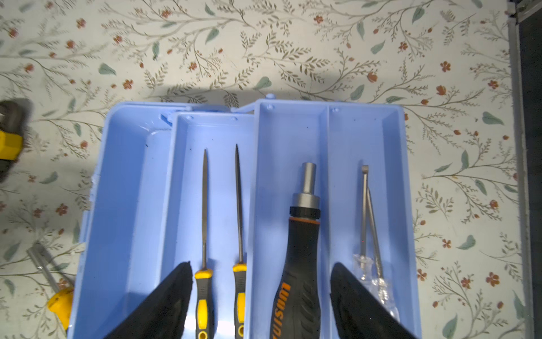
(1) For a grab at the centre of this view, which way should the robot correct to get the yellow-handled screwdriver @ (59,304), right or left?
Solution: left
(2) If a scanner bar swept this photo starting at its right side, which would it pass over sooner, the yellow-handled screwdriver @ (59,304) or the yellow-and-black screwdriver @ (240,267)?
Solution: the yellow-and-black screwdriver
(3) If an editor dragged the two together until they overlapped, respecting occlusion by depth, which of the long screwdriver @ (296,304) or the yellow-handled screwdriver @ (59,304) would stay fully visible?
Solution: the long screwdriver
